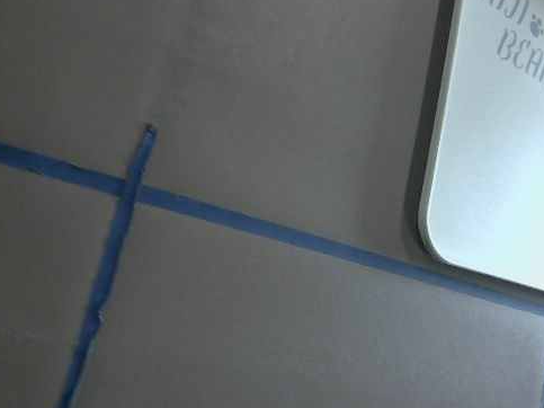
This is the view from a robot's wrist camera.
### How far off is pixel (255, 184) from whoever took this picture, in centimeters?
31.3 centimeters

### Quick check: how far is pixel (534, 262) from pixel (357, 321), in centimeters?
19.6 centimeters

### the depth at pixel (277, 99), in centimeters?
32.3 centimeters

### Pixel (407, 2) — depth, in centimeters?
38.1 centimeters

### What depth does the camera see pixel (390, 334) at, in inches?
14.3 inches

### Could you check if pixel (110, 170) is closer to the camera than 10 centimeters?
no

